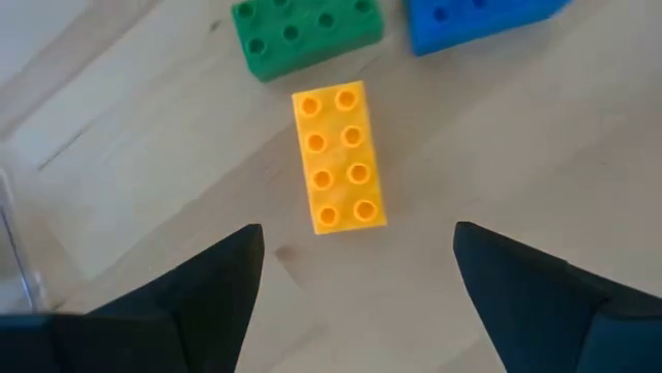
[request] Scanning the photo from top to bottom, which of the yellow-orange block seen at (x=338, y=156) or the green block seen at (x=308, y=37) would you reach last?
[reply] the yellow-orange block
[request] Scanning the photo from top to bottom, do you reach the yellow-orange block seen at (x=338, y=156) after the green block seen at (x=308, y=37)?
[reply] yes
